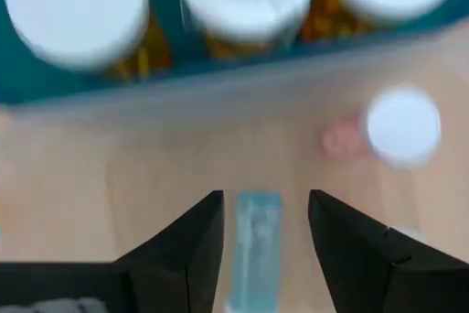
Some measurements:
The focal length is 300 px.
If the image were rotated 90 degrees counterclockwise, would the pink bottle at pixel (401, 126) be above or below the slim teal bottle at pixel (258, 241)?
Above
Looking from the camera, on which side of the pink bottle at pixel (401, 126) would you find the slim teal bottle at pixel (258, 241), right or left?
Left
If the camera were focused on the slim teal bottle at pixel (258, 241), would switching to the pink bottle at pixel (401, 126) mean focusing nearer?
Yes
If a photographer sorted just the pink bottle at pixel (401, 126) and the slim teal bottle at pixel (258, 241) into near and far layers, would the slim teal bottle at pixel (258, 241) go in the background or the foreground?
The background
